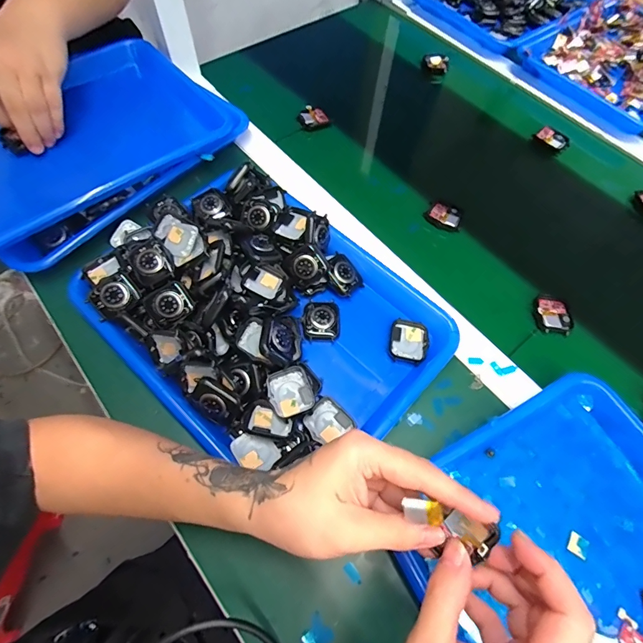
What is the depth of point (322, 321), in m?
0.394
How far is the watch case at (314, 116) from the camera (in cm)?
57.0
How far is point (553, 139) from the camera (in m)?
0.561
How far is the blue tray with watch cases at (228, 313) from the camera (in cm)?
37.8
